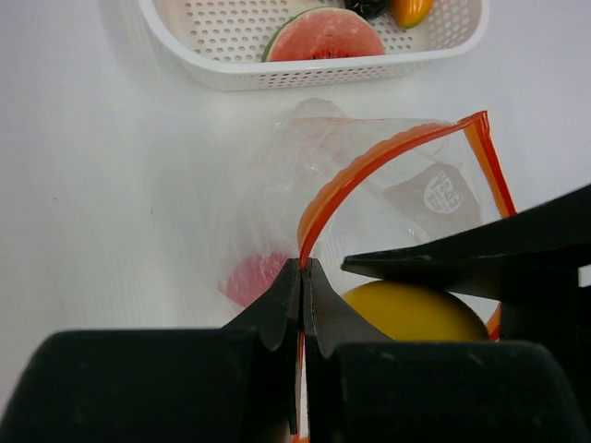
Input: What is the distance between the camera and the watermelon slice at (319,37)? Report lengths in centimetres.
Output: 38.1
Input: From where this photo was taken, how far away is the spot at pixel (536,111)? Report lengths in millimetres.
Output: 492
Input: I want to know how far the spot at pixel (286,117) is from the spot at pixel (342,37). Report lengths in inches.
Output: 4.1
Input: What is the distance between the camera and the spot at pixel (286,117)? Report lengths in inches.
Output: 15.7
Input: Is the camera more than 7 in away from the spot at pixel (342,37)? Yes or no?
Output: yes
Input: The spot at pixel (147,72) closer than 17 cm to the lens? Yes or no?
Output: no
